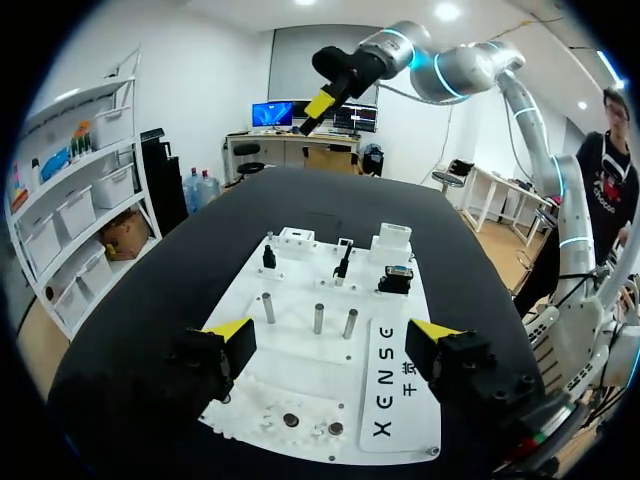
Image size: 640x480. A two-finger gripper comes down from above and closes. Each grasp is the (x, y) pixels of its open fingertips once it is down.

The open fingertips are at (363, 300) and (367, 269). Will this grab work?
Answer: No

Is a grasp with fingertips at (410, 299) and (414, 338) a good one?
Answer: No

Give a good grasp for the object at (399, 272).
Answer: [[365, 285], [418, 287]]

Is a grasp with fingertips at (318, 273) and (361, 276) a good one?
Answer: Yes

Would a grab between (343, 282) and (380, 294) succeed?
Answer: No

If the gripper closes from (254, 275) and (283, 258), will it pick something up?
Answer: Yes

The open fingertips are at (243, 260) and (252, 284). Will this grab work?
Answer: No

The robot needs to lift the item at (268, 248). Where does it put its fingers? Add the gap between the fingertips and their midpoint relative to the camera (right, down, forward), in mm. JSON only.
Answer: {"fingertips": [[254, 269], [285, 265]], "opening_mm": 41, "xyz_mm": [-77, 30, 266]}

